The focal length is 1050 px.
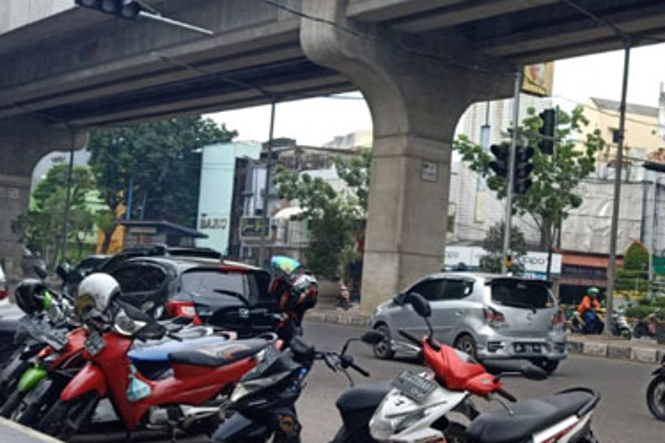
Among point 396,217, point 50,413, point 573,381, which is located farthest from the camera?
point 396,217

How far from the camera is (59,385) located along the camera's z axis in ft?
24.8

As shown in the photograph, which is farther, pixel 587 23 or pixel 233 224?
pixel 233 224

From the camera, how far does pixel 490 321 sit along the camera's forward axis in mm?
14615

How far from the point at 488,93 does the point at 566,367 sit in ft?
35.6

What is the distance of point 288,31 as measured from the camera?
960 inches

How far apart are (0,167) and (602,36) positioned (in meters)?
31.2

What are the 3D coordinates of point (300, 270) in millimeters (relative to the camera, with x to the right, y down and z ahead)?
(-209, 324, 6946)

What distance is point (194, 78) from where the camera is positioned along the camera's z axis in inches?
1300

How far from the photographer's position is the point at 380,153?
1027 inches

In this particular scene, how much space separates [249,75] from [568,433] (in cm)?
2769

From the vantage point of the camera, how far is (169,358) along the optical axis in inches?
279

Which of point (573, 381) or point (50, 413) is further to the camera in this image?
point (573, 381)

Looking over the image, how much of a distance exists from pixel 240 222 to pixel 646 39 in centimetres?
4320

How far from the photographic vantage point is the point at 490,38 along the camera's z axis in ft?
80.6

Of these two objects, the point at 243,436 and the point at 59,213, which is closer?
the point at 243,436

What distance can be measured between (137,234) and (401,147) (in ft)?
125

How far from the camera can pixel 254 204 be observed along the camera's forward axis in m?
66.0

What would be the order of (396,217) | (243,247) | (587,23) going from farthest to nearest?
(243,247) → (396,217) → (587,23)

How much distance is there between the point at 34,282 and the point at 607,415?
5.87 metres

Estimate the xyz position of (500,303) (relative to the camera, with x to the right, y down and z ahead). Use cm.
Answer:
(241, 118, 1478)

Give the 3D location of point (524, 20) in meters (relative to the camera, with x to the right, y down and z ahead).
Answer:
(4.29, -4.51, 23.37)

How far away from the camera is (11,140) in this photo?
46.3 m
